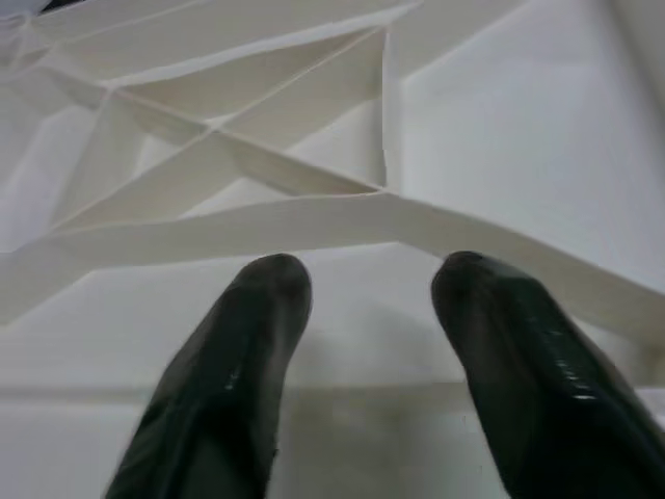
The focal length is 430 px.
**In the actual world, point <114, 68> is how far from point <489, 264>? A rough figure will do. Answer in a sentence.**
Going straight from point <114, 68> to point <489, 264> covers 273 millimeters.

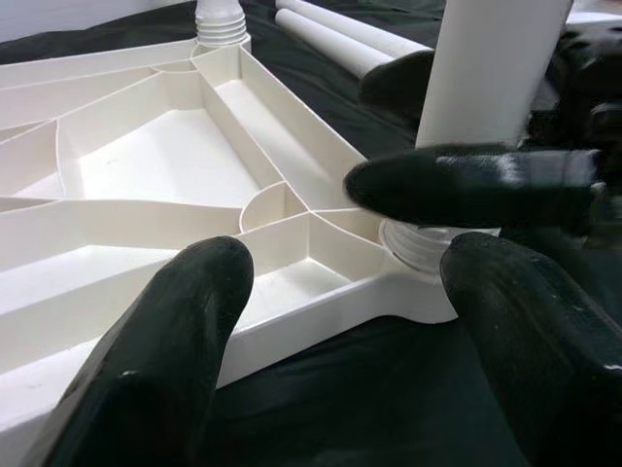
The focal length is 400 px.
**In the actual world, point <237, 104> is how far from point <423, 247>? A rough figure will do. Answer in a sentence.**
Going straight from point <237, 104> to point <423, 247> covers 236 millimeters.

